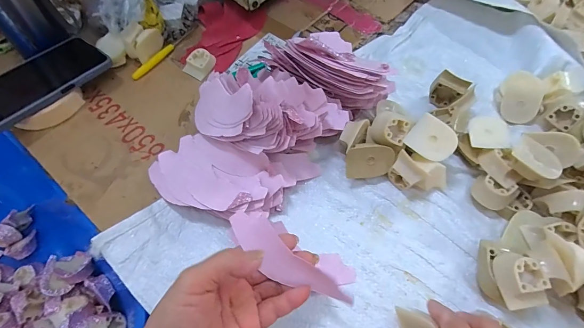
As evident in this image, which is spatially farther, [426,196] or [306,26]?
[306,26]

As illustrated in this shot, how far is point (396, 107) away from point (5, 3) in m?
0.497

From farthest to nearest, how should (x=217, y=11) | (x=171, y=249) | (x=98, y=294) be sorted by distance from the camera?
(x=217, y=11) → (x=98, y=294) → (x=171, y=249)

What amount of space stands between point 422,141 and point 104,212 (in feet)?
1.227

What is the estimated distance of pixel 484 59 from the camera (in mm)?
480

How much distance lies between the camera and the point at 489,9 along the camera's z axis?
543 mm

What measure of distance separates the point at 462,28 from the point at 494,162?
286 mm

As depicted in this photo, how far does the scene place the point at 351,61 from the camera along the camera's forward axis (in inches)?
14.45

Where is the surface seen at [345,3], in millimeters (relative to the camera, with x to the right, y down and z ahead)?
(92, -278, 542)

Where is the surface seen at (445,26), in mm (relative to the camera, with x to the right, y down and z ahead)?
(256, -230, 523)

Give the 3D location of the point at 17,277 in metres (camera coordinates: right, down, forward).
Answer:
(-0.445, 0.184, 0.509)

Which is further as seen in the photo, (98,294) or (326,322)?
(98,294)

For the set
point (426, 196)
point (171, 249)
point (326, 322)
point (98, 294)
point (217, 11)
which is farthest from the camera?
point (217, 11)

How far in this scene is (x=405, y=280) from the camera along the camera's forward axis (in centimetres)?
33.1

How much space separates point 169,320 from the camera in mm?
205

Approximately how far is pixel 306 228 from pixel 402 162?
0.437 feet

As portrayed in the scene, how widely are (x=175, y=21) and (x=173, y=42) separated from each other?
0.103 ft

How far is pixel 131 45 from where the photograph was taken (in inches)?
17.08

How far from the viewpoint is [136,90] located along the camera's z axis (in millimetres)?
445

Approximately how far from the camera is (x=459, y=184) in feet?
1.246

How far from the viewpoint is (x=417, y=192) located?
37.6cm

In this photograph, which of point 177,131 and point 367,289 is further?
point 177,131

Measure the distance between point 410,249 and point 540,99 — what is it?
0.881ft
